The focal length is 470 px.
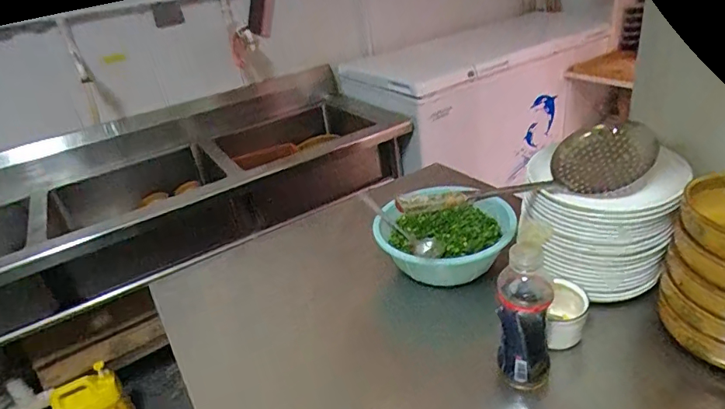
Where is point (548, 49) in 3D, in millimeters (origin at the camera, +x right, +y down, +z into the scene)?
(743, -619, 1871)

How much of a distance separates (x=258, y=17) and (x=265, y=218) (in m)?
0.969

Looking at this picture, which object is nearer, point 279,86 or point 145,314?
point 145,314

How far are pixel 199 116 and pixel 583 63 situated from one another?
64.82 inches

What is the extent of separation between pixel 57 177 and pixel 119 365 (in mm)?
694

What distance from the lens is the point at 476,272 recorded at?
0.847m

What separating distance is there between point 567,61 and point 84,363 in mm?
2125

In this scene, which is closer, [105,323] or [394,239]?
[394,239]

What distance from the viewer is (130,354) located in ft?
5.422

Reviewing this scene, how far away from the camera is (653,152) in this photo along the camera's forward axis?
69.2cm

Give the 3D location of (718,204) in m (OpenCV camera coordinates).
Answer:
(0.474, -0.001, 0.623)

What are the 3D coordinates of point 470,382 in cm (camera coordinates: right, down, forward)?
(19.4, 32.1, 84.6)

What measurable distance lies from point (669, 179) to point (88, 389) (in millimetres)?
1638

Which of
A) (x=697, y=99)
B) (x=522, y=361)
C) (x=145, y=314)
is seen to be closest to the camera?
(x=522, y=361)

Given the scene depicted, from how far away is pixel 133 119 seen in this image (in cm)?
180.5

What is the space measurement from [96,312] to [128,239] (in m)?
0.360

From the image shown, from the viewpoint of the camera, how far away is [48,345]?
1.519 m

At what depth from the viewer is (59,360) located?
1485mm

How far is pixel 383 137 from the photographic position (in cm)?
164.7

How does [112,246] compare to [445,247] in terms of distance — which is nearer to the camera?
[445,247]

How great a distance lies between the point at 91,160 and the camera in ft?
5.153

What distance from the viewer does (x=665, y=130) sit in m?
0.814

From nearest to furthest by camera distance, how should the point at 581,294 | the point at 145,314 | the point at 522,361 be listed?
the point at 522,361, the point at 581,294, the point at 145,314
